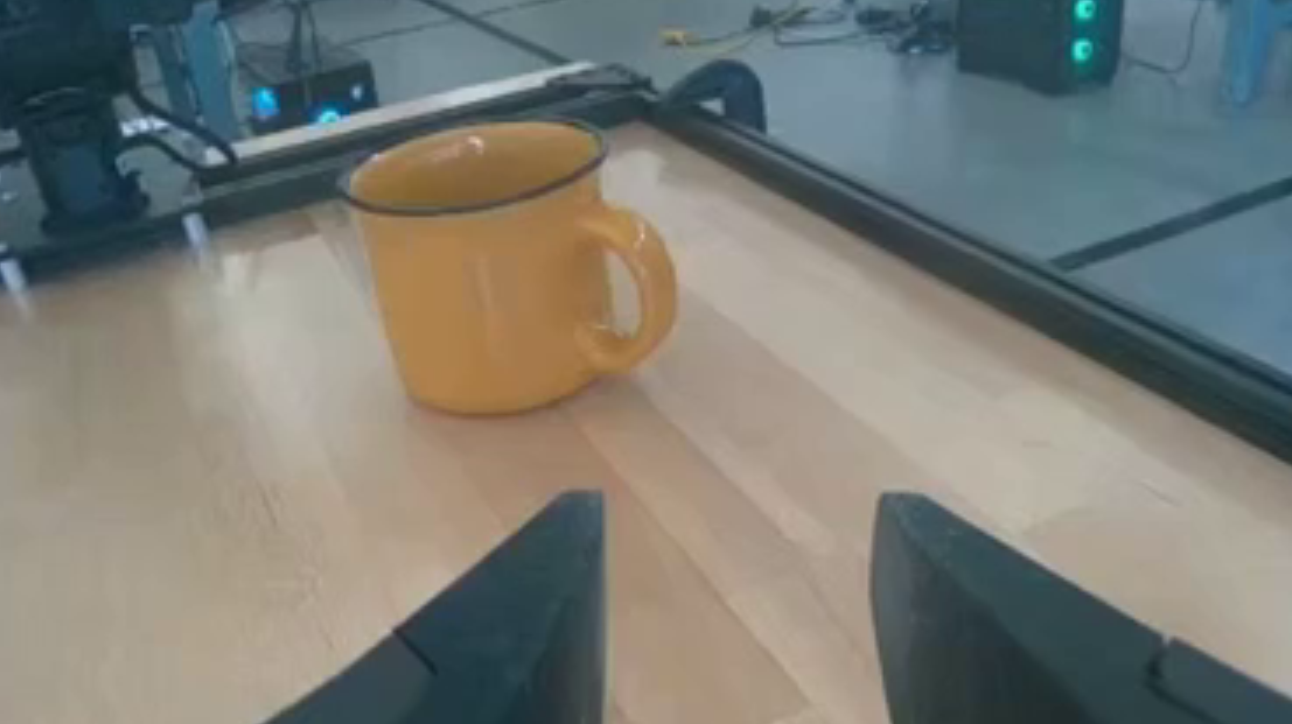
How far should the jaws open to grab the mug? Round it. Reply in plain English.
It measures about 11 centimetres.
